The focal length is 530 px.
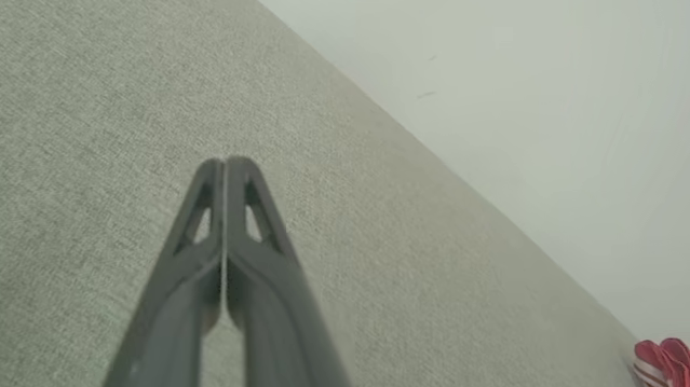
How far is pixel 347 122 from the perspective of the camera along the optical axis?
0.383 m

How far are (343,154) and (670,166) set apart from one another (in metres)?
0.576

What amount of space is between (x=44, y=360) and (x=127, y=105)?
115 millimetres

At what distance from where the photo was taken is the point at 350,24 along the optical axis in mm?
618

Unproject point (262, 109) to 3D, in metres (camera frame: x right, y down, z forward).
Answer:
(-0.046, -0.048, 0.296)

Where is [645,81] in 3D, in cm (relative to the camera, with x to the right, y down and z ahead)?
(34.0, -13.2, 68.0)

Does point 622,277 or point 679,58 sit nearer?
point 679,58

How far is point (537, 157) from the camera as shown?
0.739 metres

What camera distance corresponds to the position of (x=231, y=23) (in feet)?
1.115

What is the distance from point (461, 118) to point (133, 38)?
0.521 metres

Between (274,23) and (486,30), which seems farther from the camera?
(486,30)

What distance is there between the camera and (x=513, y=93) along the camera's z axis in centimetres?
68.3

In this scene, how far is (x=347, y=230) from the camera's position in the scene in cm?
29.0

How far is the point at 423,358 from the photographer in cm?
28.1

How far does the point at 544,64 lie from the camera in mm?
661

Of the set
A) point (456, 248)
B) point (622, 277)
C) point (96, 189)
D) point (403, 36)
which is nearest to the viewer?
point (96, 189)

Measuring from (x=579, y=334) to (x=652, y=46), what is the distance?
35.7cm

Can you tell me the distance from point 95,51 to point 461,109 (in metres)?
0.542

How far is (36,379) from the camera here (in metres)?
0.136

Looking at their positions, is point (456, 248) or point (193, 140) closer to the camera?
point (193, 140)

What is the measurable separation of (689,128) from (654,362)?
0.318m

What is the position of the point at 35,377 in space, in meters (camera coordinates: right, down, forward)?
(-0.088, 0.054, 0.136)

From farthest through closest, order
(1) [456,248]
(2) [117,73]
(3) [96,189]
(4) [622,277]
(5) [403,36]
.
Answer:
(4) [622,277] > (5) [403,36] > (1) [456,248] > (2) [117,73] > (3) [96,189]
